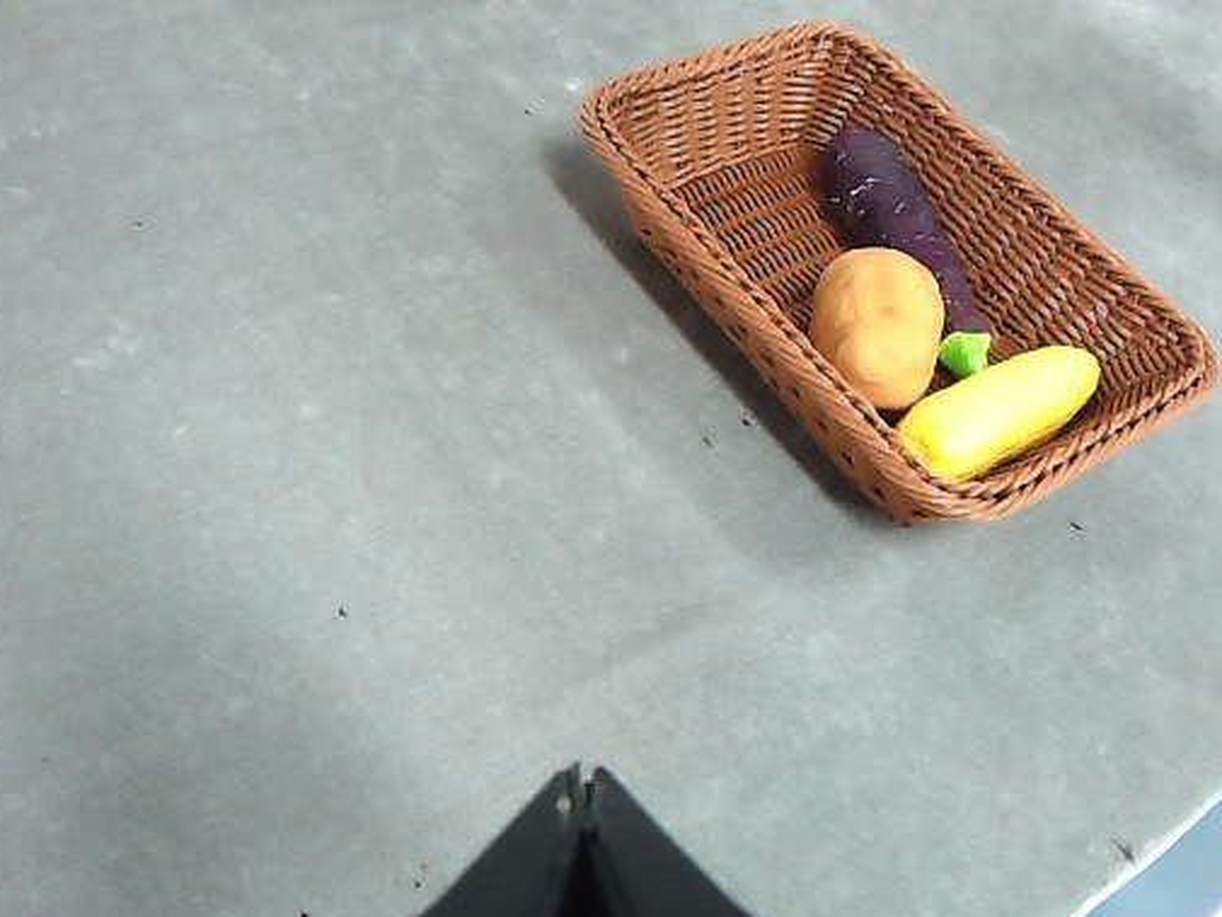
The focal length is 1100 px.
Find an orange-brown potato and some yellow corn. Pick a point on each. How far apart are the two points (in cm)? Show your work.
Orange-brown potato: at (877, 325), depth ≈ 47.8 cm
Yellow corn: at (995, 412), depth ≈ 47.9 cm
Difference across the image ≈ 6.4 cm
Depth difference = 47.9 - 47.8 = 0.1 cm
Straight-line distance = √(difference across the image² + depth difference²) = √(6.4² + 0.1²) = 6.4 cm
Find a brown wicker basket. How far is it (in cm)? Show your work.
Position in the image: (758, 204)
Opposite edges: (680, 59), (1087, 466)
Span in pixels = √((1087 - 680)² + (466 - 59)²) = 576 px
Real span ≈ 28.1 cm
Depth = focal length · real span / span in pixels = 1100 · 28.1 / 576 = 53.7 cm
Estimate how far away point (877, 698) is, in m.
0.458
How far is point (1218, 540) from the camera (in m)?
0.533
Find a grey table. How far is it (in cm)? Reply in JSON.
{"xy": [226, 436], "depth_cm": 47.8}
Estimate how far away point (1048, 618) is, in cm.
49.3
